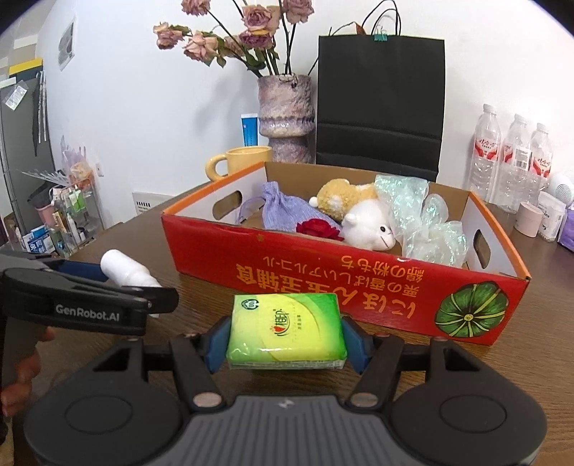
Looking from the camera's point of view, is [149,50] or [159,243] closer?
[159,243]

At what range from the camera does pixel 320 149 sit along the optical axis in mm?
524

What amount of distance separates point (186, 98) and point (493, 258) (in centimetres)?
94.8

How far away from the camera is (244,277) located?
0.237 m

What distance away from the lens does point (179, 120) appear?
807 millimetres

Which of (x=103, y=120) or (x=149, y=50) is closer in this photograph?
(x=149, y=50)

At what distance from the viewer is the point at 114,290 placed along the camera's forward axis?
12.6 centimetres

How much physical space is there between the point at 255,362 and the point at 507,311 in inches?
7.27

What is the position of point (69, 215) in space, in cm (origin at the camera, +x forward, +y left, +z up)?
(125.5, 137.8, 27.0)

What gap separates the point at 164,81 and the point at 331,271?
0.994m

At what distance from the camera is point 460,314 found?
0.549 ft

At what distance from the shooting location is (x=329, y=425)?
0.047 metres

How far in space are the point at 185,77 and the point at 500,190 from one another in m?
0.979

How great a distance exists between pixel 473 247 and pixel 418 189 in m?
0.099

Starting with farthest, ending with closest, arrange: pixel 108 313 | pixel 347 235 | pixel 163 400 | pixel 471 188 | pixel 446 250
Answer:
pixel 471 188 → pixel 347 235 → pixel 446 250 → pixel 108 313 → pixel 163 400

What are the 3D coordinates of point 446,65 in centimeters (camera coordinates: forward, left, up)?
(38.9, -34.9, 42.3)

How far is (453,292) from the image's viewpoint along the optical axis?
16.1 cm

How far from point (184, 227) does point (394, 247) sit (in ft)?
0.738

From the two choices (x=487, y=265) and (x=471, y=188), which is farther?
(x=471, y=188)

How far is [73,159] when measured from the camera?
1307 millimetres

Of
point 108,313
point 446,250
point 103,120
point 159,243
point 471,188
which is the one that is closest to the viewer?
point 108,313

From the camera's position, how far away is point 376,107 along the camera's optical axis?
1.386 feet

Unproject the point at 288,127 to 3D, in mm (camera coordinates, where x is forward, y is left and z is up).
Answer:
(535, -4, 287)
